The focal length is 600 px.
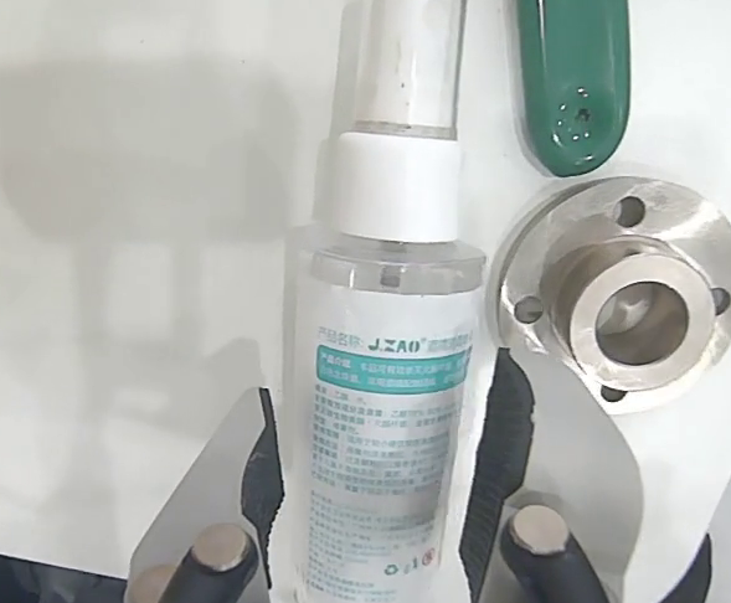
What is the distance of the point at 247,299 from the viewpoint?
6.21 inches

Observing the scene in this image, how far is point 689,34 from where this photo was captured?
0.418ft

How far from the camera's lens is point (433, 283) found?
0.109m

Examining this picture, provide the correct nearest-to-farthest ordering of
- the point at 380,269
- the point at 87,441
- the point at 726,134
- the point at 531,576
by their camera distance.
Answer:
the point at 531,576, the point at 380,269, the point at 726,134, the point at 87,441

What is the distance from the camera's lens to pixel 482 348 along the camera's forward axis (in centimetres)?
15.3

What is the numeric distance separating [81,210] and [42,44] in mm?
38

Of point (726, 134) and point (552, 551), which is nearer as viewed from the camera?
point (552, 551)

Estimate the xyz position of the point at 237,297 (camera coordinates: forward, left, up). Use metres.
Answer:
(0.158, 0.034, 0.000)

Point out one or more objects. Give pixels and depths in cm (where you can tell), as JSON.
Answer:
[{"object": "metal flange", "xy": [618, 299], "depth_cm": 13.3}, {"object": "clear spray bottle", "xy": [382, 315]}]

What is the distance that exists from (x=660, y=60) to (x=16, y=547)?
231mm

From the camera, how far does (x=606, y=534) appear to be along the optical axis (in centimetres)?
8.5

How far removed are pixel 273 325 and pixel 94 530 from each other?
0.312ft

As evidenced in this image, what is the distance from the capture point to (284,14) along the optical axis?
13.9 centimetres

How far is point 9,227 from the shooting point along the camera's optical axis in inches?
6.35

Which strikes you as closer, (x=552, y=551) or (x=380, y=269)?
(x=552, y=551)

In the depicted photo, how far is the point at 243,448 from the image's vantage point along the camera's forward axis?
0.107m

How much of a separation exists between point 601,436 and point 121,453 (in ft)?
0.460

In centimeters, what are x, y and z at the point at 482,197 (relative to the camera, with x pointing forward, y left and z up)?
(14.2, -2.6, 2.3)
